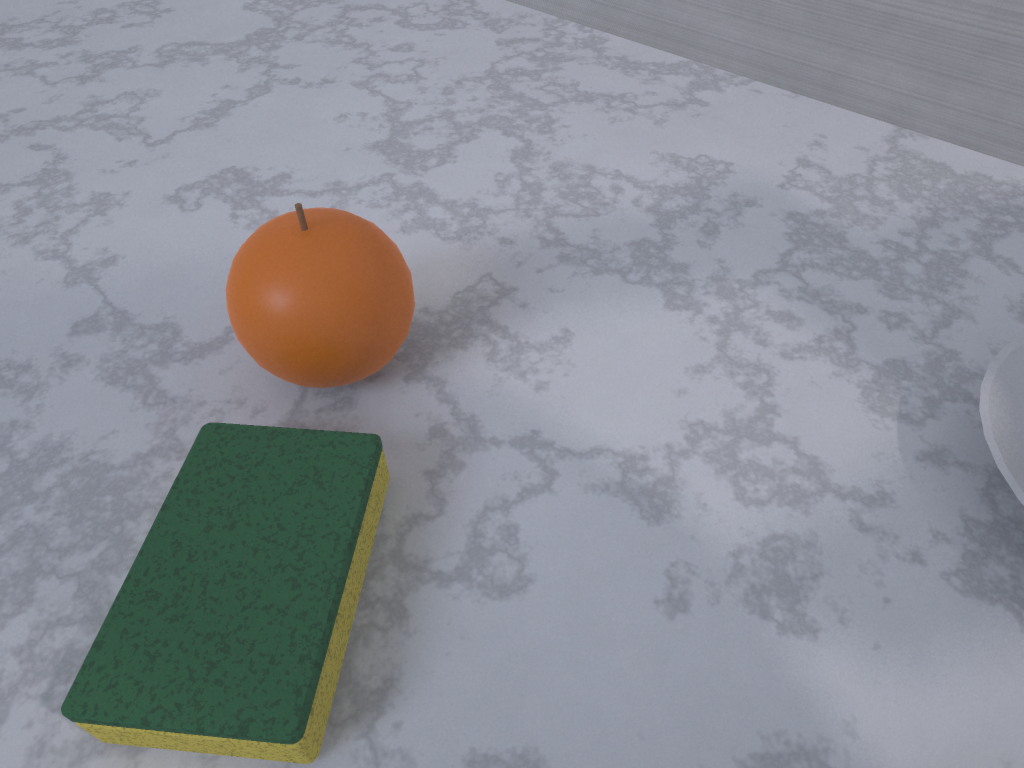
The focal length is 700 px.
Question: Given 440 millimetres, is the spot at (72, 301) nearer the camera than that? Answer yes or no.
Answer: yes

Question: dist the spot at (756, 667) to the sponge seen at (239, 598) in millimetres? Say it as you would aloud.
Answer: one hundred fifty-seven millimetres

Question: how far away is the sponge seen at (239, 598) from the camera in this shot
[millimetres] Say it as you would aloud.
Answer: two hundred five millimetres

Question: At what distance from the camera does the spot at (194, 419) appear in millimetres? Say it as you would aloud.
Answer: two hundred eighty-four millimetres

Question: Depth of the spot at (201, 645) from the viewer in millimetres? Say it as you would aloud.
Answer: one hundred ninety-six millimetres

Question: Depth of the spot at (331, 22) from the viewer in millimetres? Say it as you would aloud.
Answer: five hundred fifty-eight millimetres

